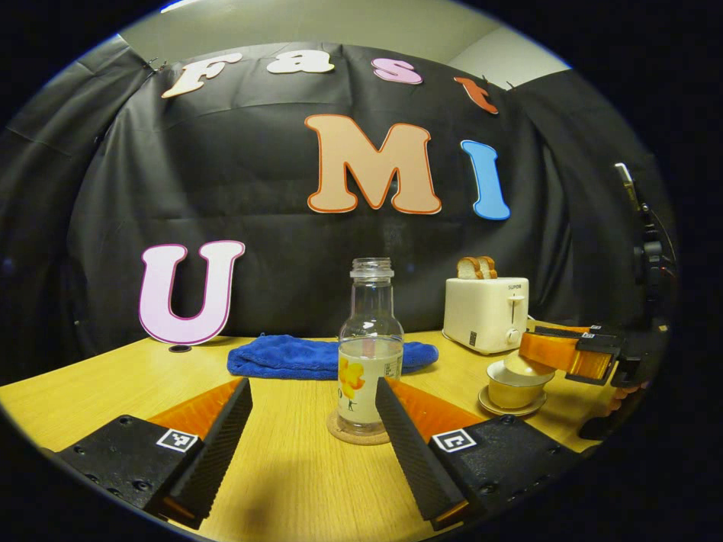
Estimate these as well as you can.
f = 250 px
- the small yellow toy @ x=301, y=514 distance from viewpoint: can't see any small yellow toy
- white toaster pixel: x=486, y=313
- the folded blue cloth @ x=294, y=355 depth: 14.3 inches
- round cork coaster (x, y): x=355, y=439
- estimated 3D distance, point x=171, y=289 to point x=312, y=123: 23.5 inches
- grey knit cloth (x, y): no grey knit cloth in this image
